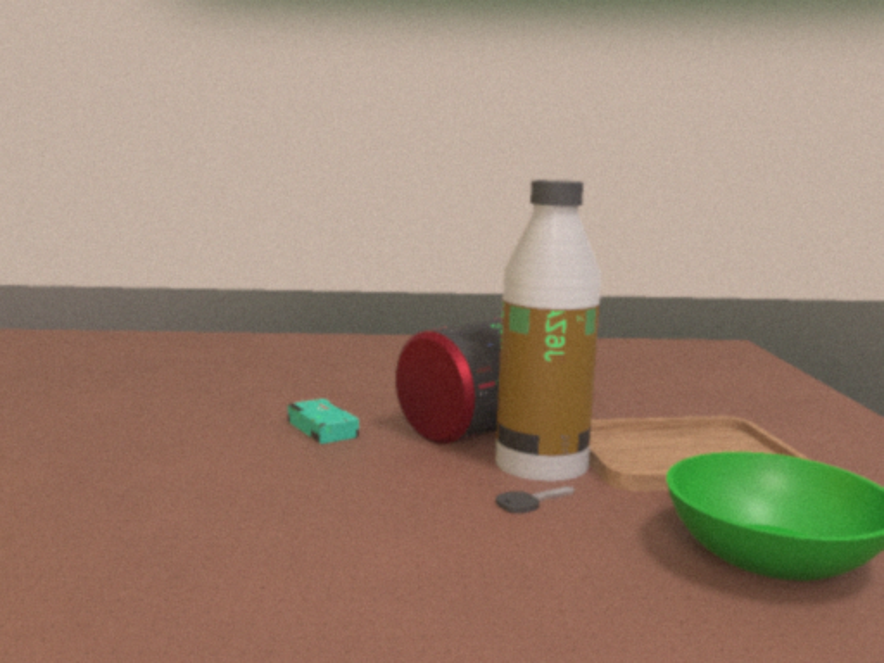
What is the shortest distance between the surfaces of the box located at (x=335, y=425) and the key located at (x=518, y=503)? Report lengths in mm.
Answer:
128 millimetres
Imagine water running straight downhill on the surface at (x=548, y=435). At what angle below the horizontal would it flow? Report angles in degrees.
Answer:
90 deg
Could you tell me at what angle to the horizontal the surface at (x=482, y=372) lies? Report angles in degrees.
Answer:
64 deg
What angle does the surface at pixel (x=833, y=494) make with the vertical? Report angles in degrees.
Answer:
28 deg
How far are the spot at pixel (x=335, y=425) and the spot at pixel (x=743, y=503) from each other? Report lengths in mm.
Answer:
251 millimetres
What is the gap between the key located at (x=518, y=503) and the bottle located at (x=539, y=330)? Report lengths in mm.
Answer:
17 millimetres
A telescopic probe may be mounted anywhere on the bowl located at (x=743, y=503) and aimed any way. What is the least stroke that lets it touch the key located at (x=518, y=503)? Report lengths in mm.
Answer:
65 millimetres
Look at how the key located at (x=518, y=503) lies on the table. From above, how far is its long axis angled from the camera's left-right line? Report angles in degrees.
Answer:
30 deg
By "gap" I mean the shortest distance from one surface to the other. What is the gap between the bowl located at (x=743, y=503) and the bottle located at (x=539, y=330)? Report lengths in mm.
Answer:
73 millimetres
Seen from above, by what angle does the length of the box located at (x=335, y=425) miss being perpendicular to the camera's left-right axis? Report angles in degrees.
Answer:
34 deg
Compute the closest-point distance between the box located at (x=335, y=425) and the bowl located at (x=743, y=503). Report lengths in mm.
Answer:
213 millimetres
